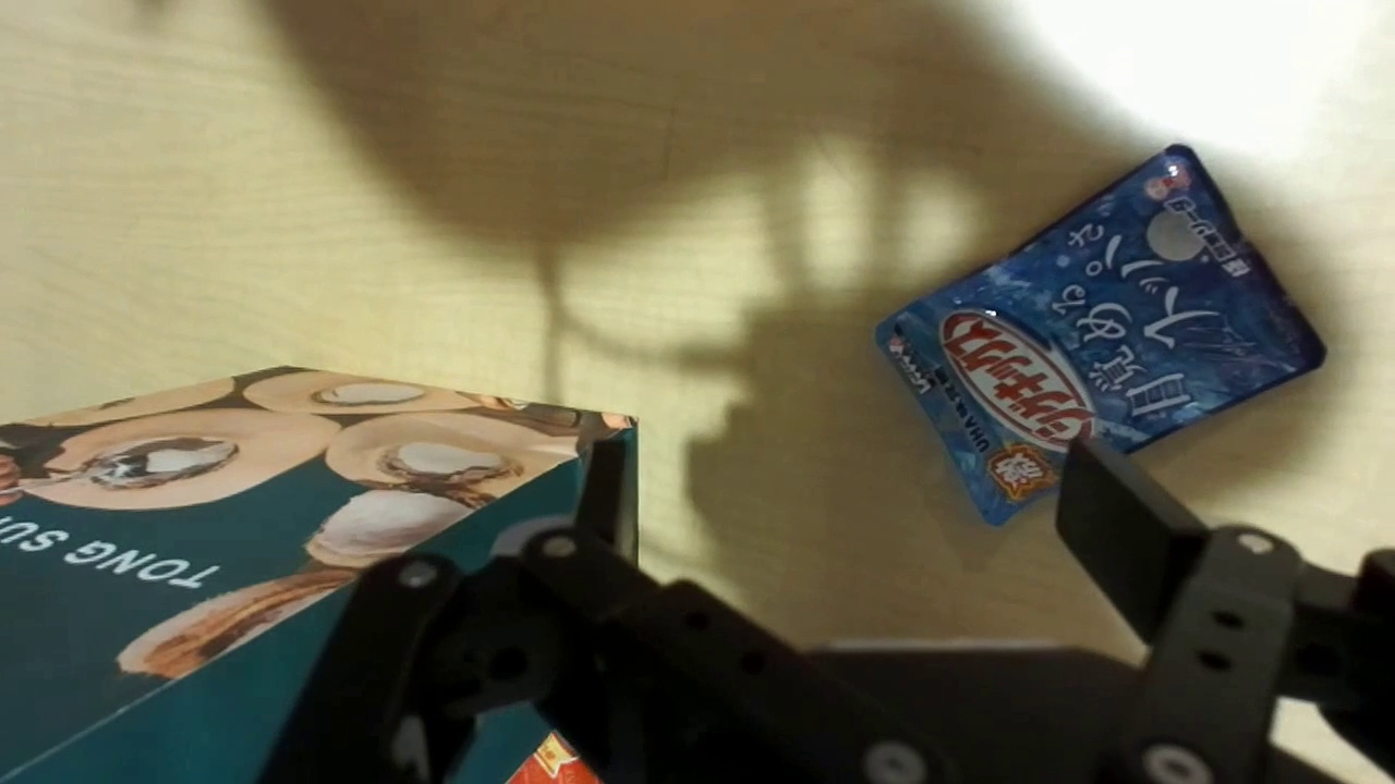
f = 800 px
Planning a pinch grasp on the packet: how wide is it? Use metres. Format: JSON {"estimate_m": 0.082}
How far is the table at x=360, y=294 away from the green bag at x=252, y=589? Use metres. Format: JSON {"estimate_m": 0.234}
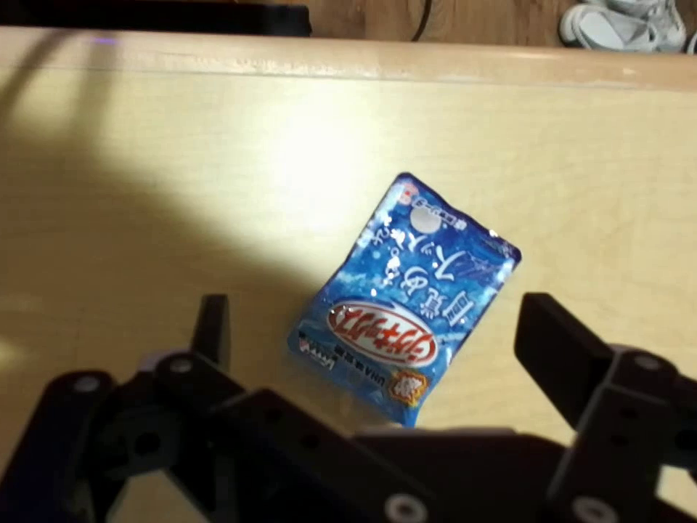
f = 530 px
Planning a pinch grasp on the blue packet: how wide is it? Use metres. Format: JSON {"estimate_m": 0.086}
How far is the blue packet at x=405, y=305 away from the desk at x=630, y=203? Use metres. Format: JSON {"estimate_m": 0.149}
